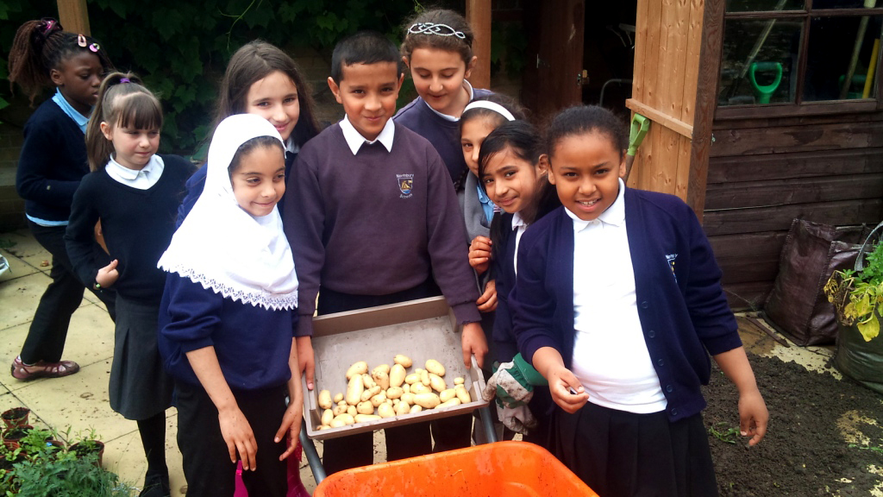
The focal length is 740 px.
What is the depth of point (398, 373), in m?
2.293
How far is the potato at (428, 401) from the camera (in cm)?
216.2
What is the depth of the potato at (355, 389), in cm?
221.9
